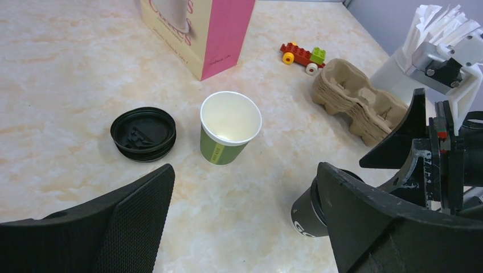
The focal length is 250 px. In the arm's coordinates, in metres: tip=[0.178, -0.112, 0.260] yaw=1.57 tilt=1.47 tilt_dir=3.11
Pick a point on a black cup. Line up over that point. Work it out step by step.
Black cup: pixel (309, 221)
Spot straight below the gripper: (199, 244)
Offset right in the image ≈ 0.142 m
Offset up in the image ≈ 0.025 m
Image right, in the arm's axes = (cos(yaw), sin(yaw)) = (cos(1.57), sin(1.57)) = (0.001, 1.000)
Image up, in the arm's axes = (-sin(yaw), cos(yaw)) = (-1.000, 0.001)
Move = offset right · image right + offset up · image up = 0.142 · (0.001, 1.000) + 0.025 · (-1.000, 0.001) = (-0.025, 0.142) m
Goal = tip + move = (0.178, -0.112) + (-0.025, 0.142) = (0.153, 0.030) m
Length of the move = √((-0.025)² + 0.142²) = 0.144 m
Lined up already (within 0.02 m)? 0.144 ≥ 0.02, so no
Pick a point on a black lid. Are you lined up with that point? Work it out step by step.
Black lid: pixel (143, 128)
Spot straight below the gripper: (199, 244)
Offset right in the image ≈ -0.109 m
Offset up in the image ≈ 0.160 m
Image right, in the arm's axes = (cos(yaw), sin(yaw)) = (cos(1.57), sin(1.57)) = (0.001, 1.000)
Image up, in the arm's axes = (-sin(yaw), cos(yaw)) = (-1.000, 0.001)
Move = offset right · image right + offset up · image up = -0.109 · (0.001, 1.000) + 0.160 · (-1.000, 0.001) = (-0.160, -0.109) m
Goal = tip + move = (0.178, -0.112) + (-0.160, -0.109) = (0.018, -0.221) m
Length of the move = √((-0.160)² + (-0.109)²) = 0.194 m
Lined up (within 0.02 m)? 0.194 ≥ 0.02, so no
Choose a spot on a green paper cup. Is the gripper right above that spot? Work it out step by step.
Green paper cup: pixel (230, 115)
Spot straight below the gripper: (199, 244)
Offset right in the image ≈ 0.021 m
Offset up in the image ≈ 0.178 m
Image right, in the arm's axes = (cos(yaw), sin(yaw)) = (cos(1.57), sin(1.57)) = (0.001, 1.000)
Image up, in the arm's axes = (-sin(yaw), cos(yaw)) = (-1.000, 0.001)
Move = offset right · image right + offset up · image up = 0.021 · (0.001, 1.000) + 0.178 · (-1.000, 0.001) = (-0.178, 0.021) m
Goal = tip + move = (0.178, -0.112) + (-0.178, 0.021) = (0.000, -0.091) m
Length of the move = √((-0.178)² + 0.021²) = 0.179 m
Lined up (within 0.02 m)? 0.179 ≥ 0.02, so no
